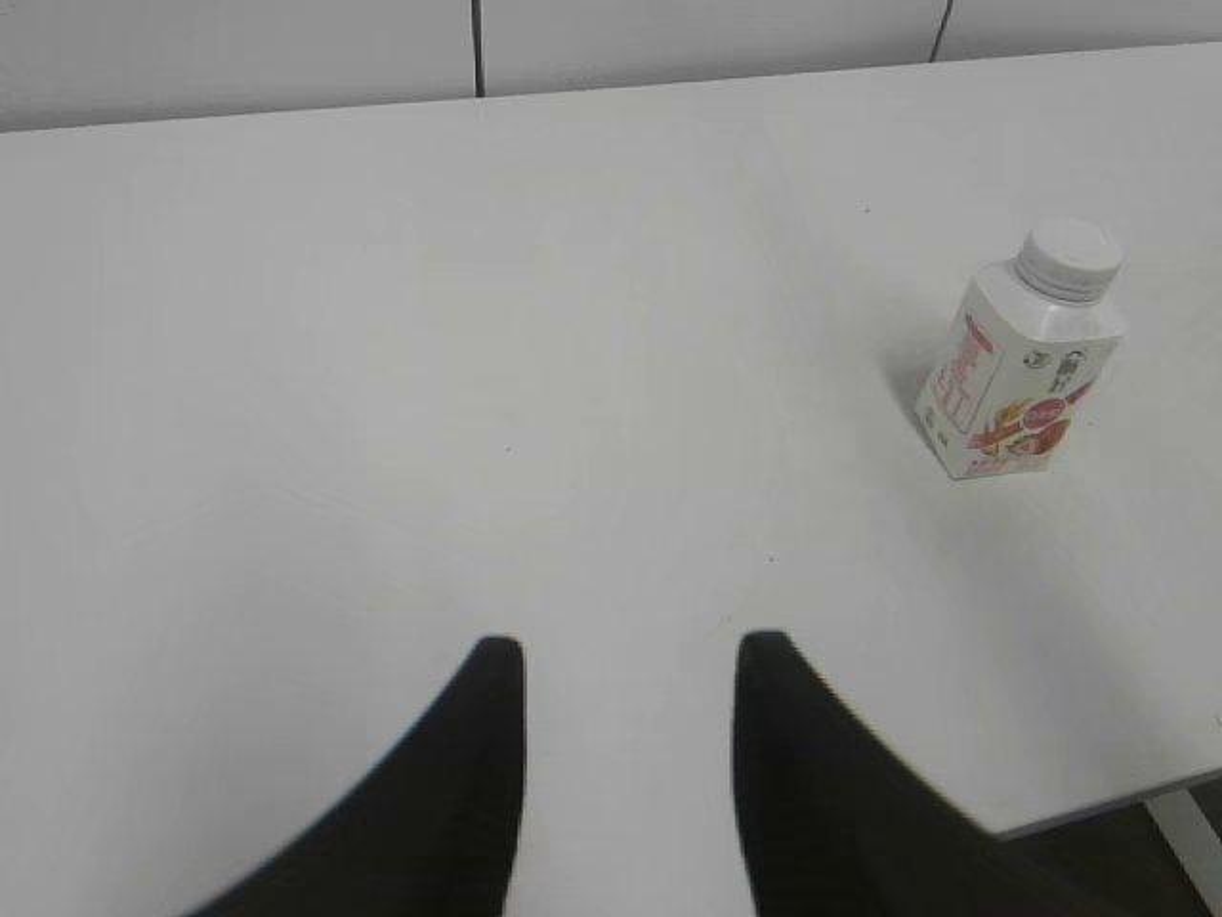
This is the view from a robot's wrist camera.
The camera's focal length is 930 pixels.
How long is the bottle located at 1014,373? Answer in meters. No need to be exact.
0.11
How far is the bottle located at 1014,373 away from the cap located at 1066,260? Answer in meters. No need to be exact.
0.04
